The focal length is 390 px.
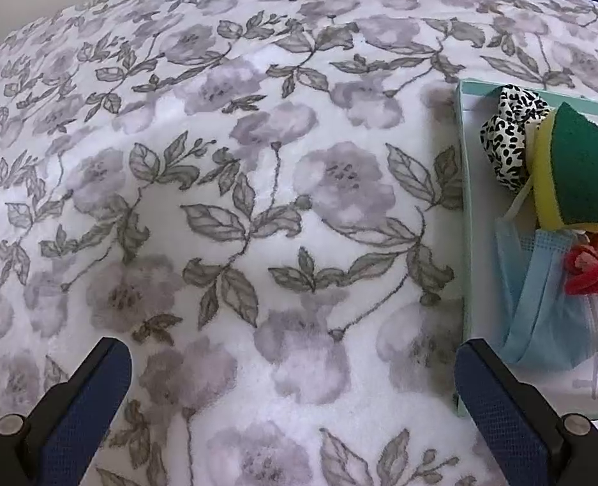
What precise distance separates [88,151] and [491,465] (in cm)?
39.9

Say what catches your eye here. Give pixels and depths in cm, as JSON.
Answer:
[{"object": "floral blanket", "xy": [196, 175], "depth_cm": 29.1}, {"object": "leopard-print scrunchie", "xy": [509, 131], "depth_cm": 21.0}, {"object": "blue face mask", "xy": [541, 310], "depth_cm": 17.8}]

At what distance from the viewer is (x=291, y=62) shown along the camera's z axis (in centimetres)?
33.3

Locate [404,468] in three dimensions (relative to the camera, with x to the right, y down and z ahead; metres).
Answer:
(0.058, 0.123, 0.184)

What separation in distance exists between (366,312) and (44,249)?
10.43 inches

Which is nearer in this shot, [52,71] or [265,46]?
[265,46]

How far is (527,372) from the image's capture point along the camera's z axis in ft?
0.630

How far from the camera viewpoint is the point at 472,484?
0.172 meters

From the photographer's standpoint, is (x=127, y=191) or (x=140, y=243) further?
(x=127, y=191)

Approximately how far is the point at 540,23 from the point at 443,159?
24.2 centimetres

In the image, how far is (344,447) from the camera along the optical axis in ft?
0.638

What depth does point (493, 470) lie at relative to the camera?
0.173 metres

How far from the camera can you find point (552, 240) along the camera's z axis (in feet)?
0.610

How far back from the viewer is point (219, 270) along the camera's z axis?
0.252 metres

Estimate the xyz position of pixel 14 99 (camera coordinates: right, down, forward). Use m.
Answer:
(-0.392, -0.195, 0.410)

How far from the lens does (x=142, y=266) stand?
26.3 centimetres

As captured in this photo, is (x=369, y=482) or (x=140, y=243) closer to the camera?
(x=369, y=482)

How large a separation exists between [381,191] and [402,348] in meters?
0.106
